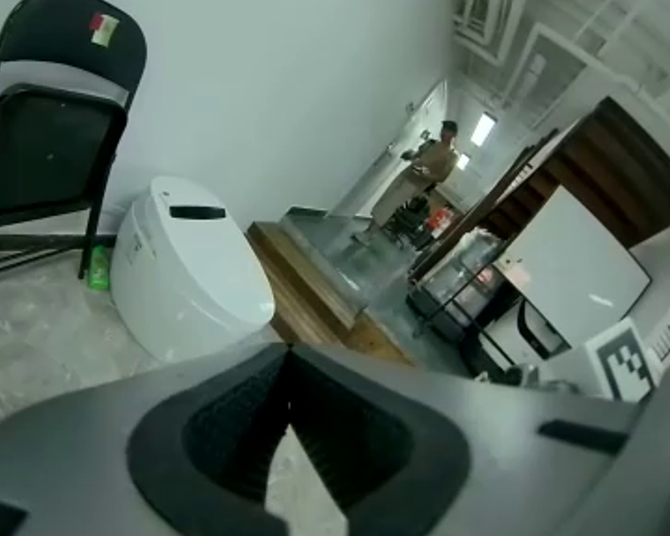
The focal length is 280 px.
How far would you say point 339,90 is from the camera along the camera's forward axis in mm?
1505

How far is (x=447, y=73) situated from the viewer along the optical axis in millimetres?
2620

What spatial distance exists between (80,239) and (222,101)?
34.28 inches

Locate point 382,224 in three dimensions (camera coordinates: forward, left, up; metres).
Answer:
(3.496, -0.597, 0.530)

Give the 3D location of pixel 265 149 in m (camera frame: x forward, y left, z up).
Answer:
(1.442, 0.383, 0.659)

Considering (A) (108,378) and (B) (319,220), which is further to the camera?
(B) (319,220)

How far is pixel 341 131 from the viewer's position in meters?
1.924

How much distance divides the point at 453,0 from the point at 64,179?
2778 mm

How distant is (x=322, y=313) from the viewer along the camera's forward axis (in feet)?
6.394

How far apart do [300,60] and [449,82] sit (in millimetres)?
2627

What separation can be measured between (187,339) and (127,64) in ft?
3.002

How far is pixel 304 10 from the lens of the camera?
0.856 m

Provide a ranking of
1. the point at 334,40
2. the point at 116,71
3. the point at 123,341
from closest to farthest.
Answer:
the point at 116,71
the point at 123,341
the point at 334,40

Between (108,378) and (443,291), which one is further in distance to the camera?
(443,291)

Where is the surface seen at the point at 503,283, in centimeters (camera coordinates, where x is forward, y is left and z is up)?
(270.8, -166.6, -20.5)

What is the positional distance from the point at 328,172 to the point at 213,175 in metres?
1.230

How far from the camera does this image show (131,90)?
0.601m

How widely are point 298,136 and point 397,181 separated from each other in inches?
77.43

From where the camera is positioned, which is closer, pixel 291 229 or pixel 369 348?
pixel 369 348

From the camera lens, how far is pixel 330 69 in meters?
1.288

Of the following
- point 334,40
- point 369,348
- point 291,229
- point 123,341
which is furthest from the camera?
point 291,229

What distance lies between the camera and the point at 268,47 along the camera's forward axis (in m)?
0.900

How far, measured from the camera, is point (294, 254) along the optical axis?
83.87 inches
